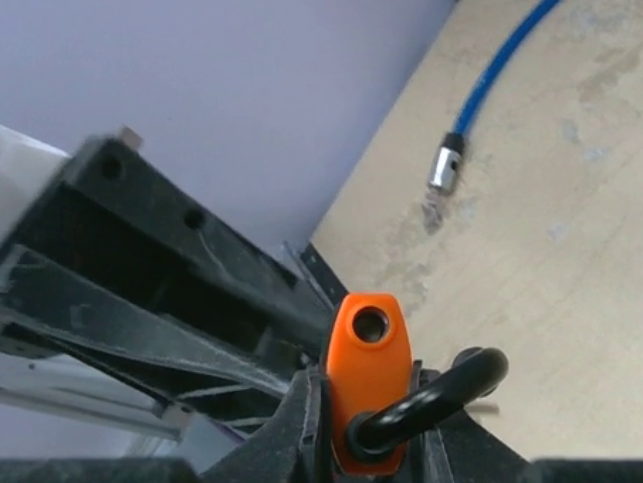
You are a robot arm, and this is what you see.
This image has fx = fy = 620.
If I drew a straight line from the spot at (200, 463) to the spot at (490, 121), how long would it be (cm)? Roughly is fine. Format: JSON
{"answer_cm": 56}
If I drew a straight line from the spot at (271, 281) to the spot at (511, 3), how long would it be (cm)? Roughly is fine. Format: JSON
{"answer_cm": 56}
If I drew a straight line from the spot at (415, 185) to the spot at (325, 97), how long would it be (cm)? Roughly is fine. Format: JSON
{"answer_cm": 19}
distance camera the spot at (325, 97)
[cm] Roughly is fine. Format: JSON
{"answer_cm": 78}
Tell me how far into the scene the spot at (490, 121) sits, measured from the camera. [cm] Roughly is fine. Format: JSON
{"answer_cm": 61}
how about the spot at (415, 185), is it farther than 30 cm from the camera
Format: JSON
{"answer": true}
Could you estimate how far the spot at (511, 3) is from the camera (cm)? Roughly is fine. Format: JSON
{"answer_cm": 65}
Which is closer to where the photo was taken from, the spot at (271, 281) or the spot at (200, 463)? Format: JSON
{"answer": "spot at (271, 281)"}
